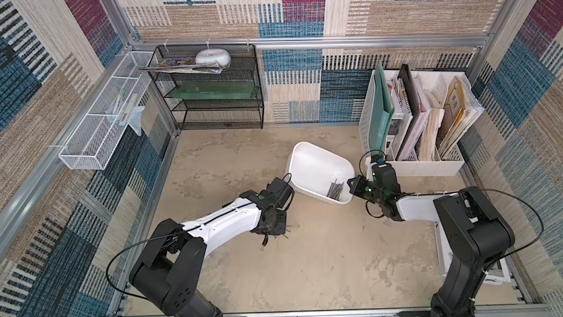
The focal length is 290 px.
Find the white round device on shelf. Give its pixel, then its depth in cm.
(208, 56), 91.1 cm
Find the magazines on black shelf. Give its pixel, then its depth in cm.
(214, 62), 80.3 cm
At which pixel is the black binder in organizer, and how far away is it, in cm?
(404, 76), 94.3 cm
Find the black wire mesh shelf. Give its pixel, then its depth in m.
(204, 87), 1.089 m
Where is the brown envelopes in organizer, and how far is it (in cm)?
(463, 110), 90.8 cm
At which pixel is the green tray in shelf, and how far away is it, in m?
(216, 91), 0.963 m
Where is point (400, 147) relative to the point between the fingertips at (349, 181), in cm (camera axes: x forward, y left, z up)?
-4.3, -16.4, 11.9
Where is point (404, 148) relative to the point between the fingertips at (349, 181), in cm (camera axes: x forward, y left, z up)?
-4.9, -17.5, 11.6
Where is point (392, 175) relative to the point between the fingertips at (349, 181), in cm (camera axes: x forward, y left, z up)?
-21.9, -7.9, 3.9
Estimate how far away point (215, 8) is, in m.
0.88
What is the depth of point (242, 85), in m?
1.08
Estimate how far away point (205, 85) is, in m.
1.09
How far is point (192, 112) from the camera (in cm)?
120.8
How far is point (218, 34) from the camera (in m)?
0.94
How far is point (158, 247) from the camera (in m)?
0.46
